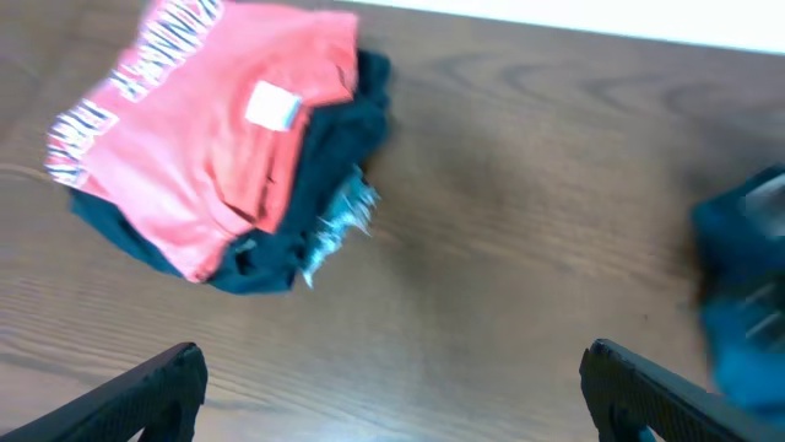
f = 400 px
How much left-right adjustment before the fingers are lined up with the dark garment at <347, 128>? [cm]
4.5 centimetres to the left

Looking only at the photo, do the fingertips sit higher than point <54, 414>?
yes

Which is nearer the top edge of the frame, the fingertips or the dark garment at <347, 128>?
the dark garment at <347, 128>

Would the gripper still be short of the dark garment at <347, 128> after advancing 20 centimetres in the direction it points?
yes

